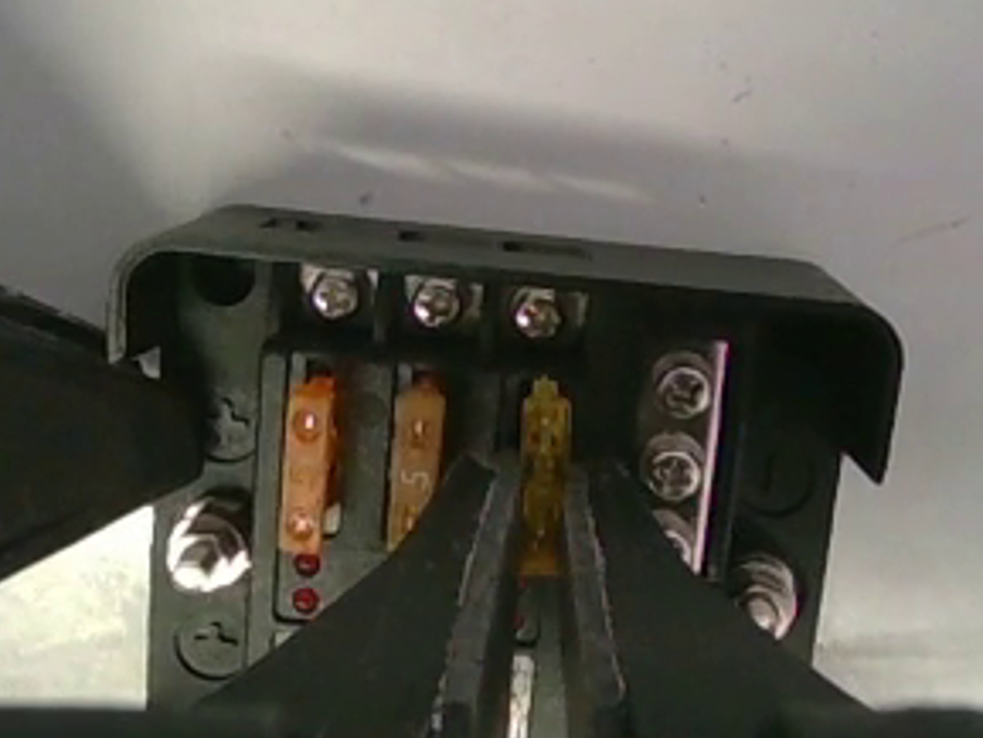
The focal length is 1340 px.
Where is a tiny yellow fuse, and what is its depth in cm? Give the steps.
Position in the image: (542, 409)
Endpoints: (545, 379), (545, 573)
Apparent span = 573 − 379 = 194 px
Physical span ≈ 2.2 cm
Distance from the camera = focal length × physical span ÷ apparent span = 1340 × 2.2 ÷ 194 = 15.2 cm
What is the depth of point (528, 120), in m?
0.173
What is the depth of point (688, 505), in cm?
15.9
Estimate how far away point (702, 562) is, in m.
0.159
